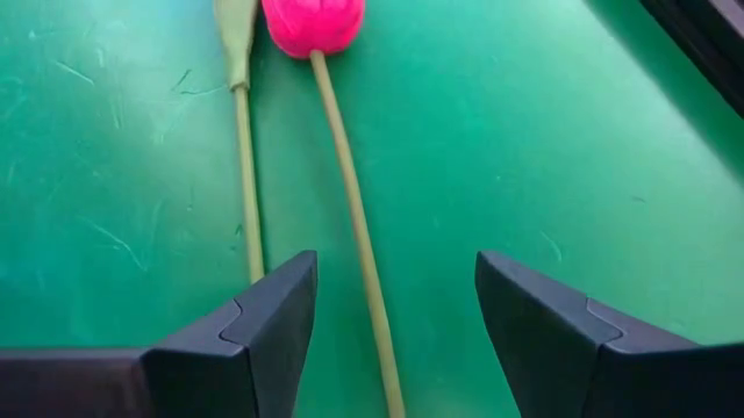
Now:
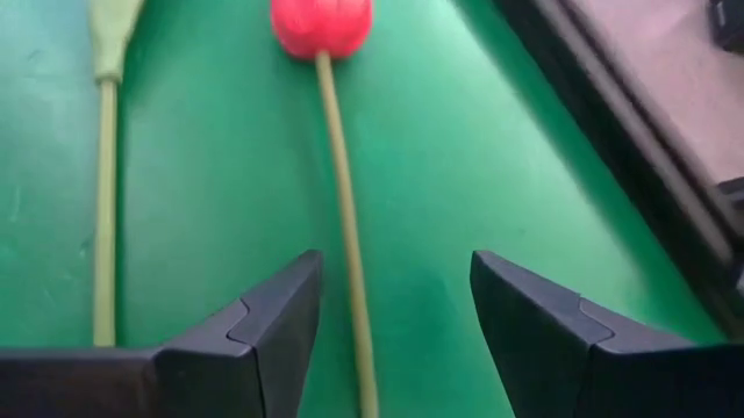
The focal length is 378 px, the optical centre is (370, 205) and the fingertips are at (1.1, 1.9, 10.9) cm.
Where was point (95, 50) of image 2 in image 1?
[228, 63]
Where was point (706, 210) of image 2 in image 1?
out of view
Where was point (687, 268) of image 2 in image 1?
out of view
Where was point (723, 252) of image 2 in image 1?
out of view
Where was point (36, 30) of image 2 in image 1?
[185, 53]
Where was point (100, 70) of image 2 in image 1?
[233, 79]
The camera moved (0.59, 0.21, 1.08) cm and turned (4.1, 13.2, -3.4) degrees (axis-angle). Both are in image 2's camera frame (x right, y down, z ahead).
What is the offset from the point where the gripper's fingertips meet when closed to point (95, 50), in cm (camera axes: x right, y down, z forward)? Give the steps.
Match in image 1: (228, 63)
Lens distortion: small, but there's too little parallax to triangulate reliably
Depth ≈ 11.6 cm
Right of the camera ≈ -8.6 cm
Down from the camera ≈ -4.8 cm
Offset = (right, down, depth) - fingertips = (-8.6, -4.8, 11.6) - (1.1, 1.9, 10.9) = (-9.7, -6.7, 0.7) cm
Between the fingers? no
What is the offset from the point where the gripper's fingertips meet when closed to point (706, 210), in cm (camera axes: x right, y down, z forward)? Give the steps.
Match in image 1: out of view, so can't triangulate
Depth ≈ 13.9 cm
Right of the camera = (x - centre x) × depth / focal length = (706 - 370) × 13.9 / 378 = 12.4 cm
Down from the camera = (y - centre y) × depth / focal length = (210 - 205) × 13.9 / 378 = 0.2 cm
Offset = (right, down, depth) - fingertips = (12.4, 0.2, 13.9) - (1.1, 1.9, 10.9) = (11.3, -1.7, 3.0) cm
Between the fingers? no
